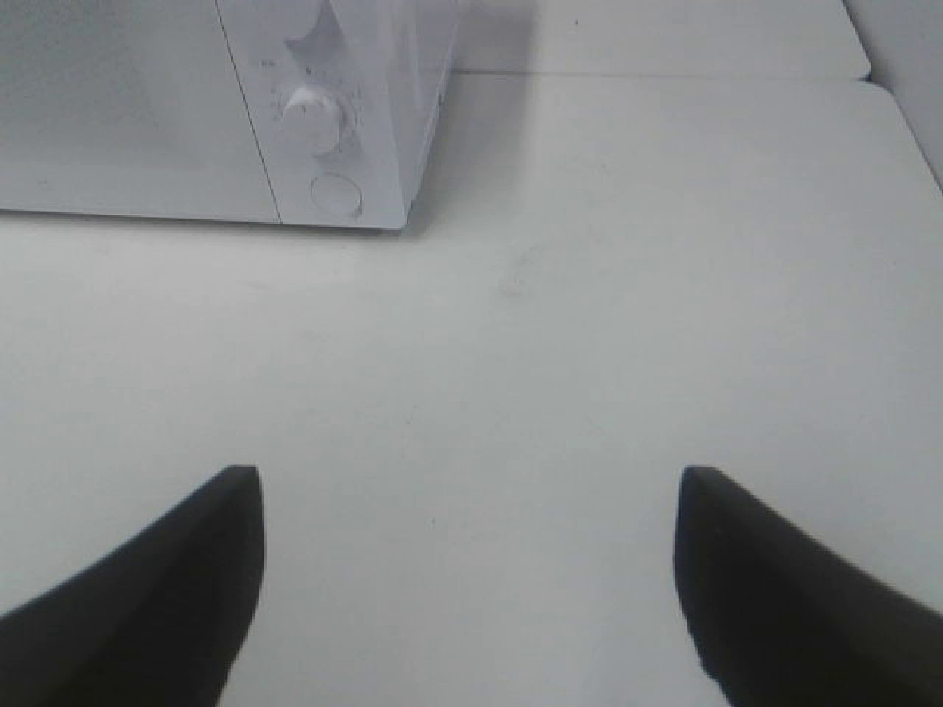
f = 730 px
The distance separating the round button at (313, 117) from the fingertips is 375 millimeters.
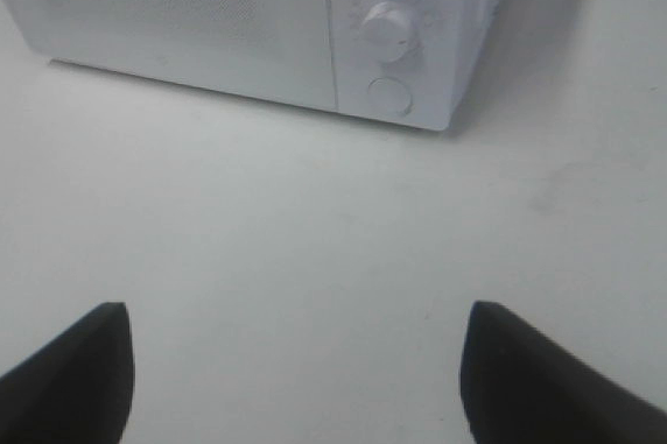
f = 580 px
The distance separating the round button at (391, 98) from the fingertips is 362 millimeters.
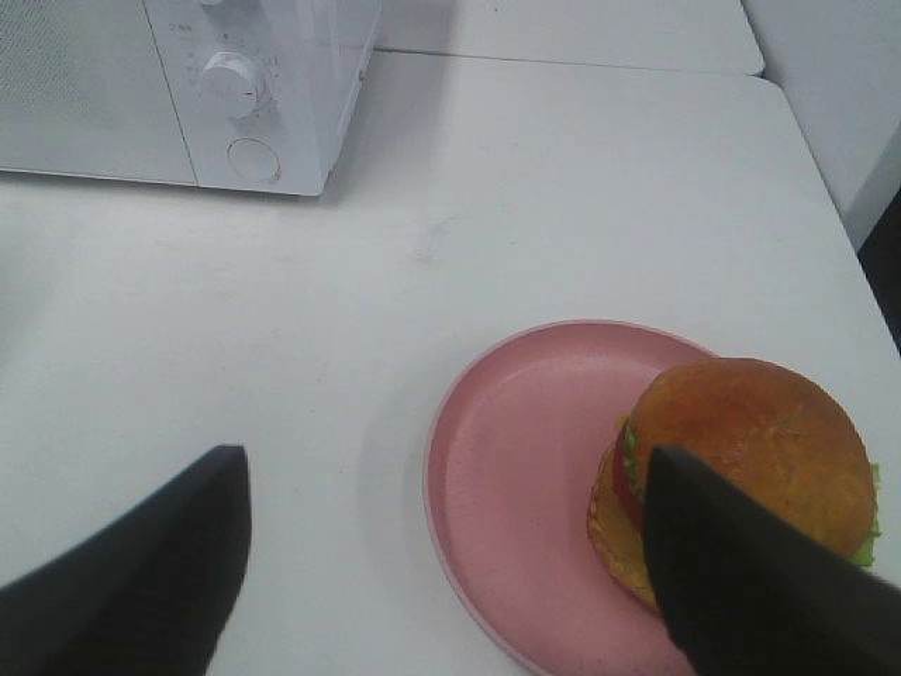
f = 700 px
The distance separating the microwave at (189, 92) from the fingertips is 420 millimeters.
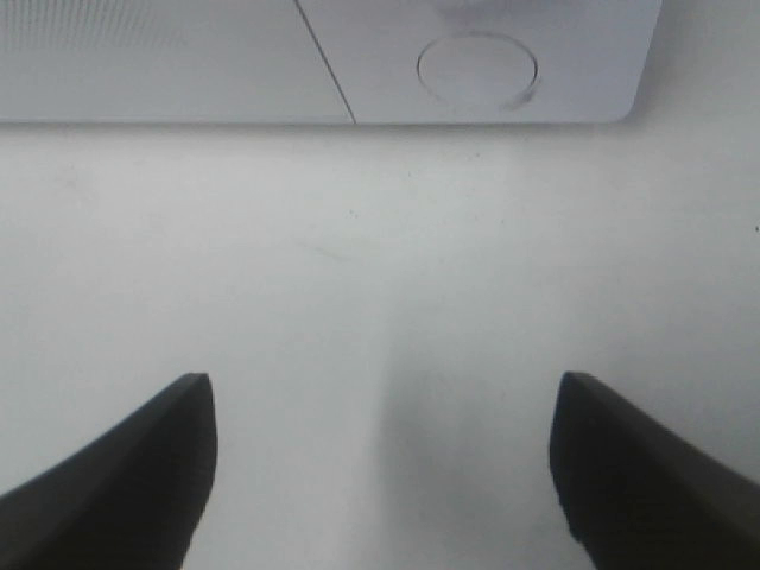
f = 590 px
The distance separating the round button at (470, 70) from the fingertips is 106 millimeters.
